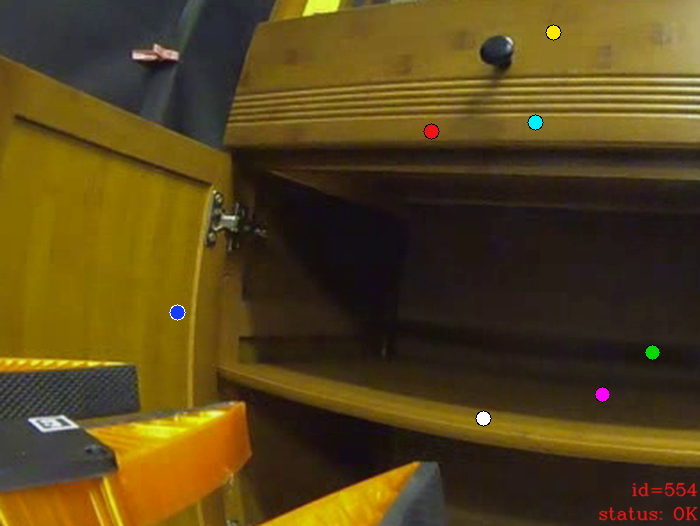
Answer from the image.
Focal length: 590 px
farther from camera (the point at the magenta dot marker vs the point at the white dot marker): The point at the magenta dot marker.
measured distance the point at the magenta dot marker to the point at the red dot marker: 360 mm.
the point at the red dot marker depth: 406 mm.
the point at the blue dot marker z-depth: 487 mm.
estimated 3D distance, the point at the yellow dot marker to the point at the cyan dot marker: 84 mm.
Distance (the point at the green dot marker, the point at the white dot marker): 308 mm.
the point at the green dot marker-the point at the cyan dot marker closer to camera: The point at the cyan dot marker.
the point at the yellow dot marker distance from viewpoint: 368 mm.
